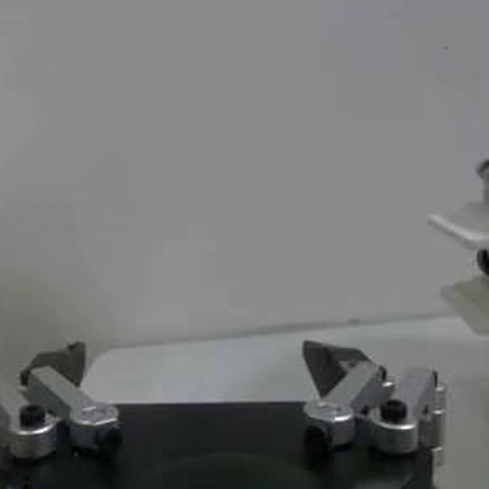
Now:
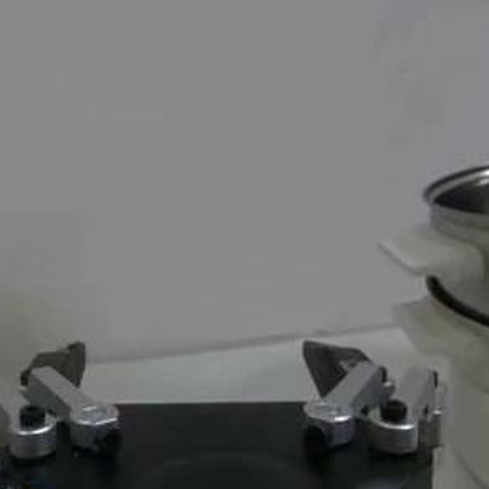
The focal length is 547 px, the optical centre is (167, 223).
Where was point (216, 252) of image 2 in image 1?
[247, 235]
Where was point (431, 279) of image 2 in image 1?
[483, 256]
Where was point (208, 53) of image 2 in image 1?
[244, 30]
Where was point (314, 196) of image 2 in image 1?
[349, 179]
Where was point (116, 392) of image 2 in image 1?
[143, 374]
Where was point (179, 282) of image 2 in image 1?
[208, 265]
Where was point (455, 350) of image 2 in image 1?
out of view
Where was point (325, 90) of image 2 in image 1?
[365, 69]
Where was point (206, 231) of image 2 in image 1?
[237, 213]
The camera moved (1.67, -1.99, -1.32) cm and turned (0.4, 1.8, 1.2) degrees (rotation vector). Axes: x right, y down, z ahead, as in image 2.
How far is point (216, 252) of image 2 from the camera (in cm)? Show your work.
Match in image 1: (247, 235)
Lens distortion: small
Corrected for the turn = (247, 235) rotated by (-0.4, -1.8, -1.2) degrees = (230, 237)
Shift in y = 237 - 252 = -15 px
Pixels from centre = 237 - 223 = 14 px
Depth = (focal length × move down - pixels from centre × move ahead) / shift = (547 × (-1.99) - 14 × (-1.32)) / (-15) = (-1088.53 - (-18.48)) / (-15) = -1070.05 / (-15) = 71.3 cm
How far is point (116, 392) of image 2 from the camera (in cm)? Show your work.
Match in image 1: (143, 374)
Lens distortion: small
Corrected for the turn = (143, 374) rotated by (-0.4, -1.8, -1.2) degrees = (129, 379)
Shift in x = 129 - 116 = 13 px
Pixels from centre = 129 - 167 = -38 px
Depth = (focal length × move right - pixels from centre × move ahead) / shift = (547 × 1.67 - (-38) × (-1.32)) / 13 = (913.49 - 50.16) / 13 = 863.33 / 13 = 66.4 cm
